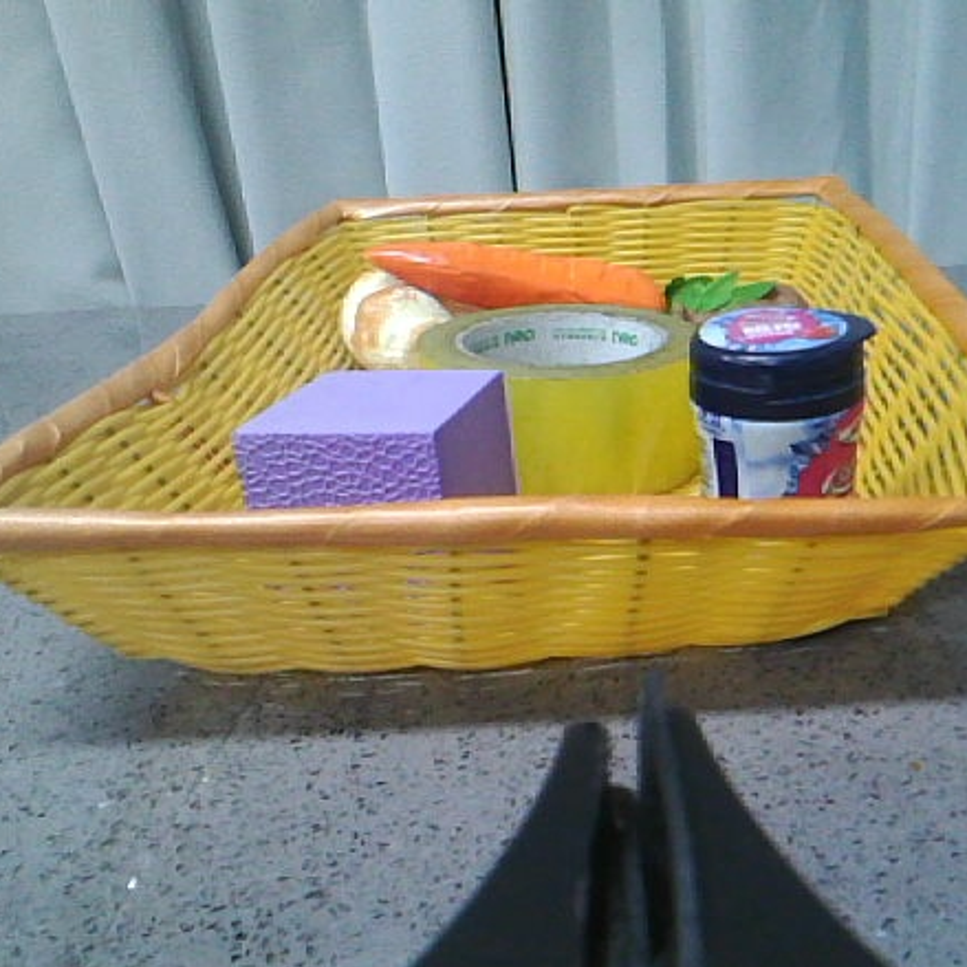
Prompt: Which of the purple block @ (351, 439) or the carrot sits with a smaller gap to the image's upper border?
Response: the carrot

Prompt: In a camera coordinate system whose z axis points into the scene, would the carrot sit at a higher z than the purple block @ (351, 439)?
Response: yes

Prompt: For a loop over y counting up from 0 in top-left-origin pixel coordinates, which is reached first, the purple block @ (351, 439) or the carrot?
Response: the carrot

